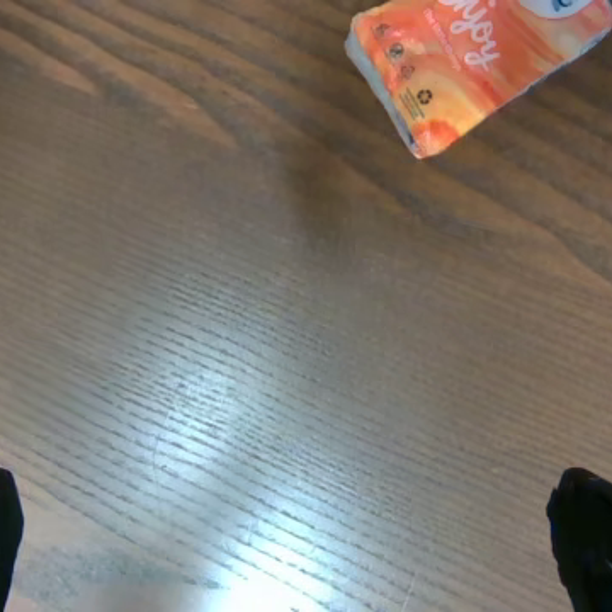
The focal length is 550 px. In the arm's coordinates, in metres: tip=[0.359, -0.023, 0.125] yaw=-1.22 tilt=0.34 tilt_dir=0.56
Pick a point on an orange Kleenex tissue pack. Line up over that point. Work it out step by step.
Orange Kleenex tissue pack: at (451, 56)
Where the gripper would land: (302, 347)
Offset right in the image: about 0.048 m
Offset up in the image: about 0.104 m
Image right, in the arm's axes = (cos(yaw), sin(yaw)) = (cos(-1.22), sin(-1.22)) = (0.344, -0.939)
Image up, in the arm's axes = (-sin(yaw), cos(yaw)) = (0.939, 0.344)
Move = offset right * image right + offset up * image up = 0.048 * (0.344, -0.939) + 0.104 * (0.939, 0.344) = (0.114, -0.009) m
New position = tip + move = (0.359, -0.023) + (0.114, -0.009) = (0.473, -0.032) m
Distance to move = sqrt(0.114^2 + (-0.009)^2) = 0.114 m
Lined up to begin with (within 0.02 m)? 0.114 >= 0.02, so no
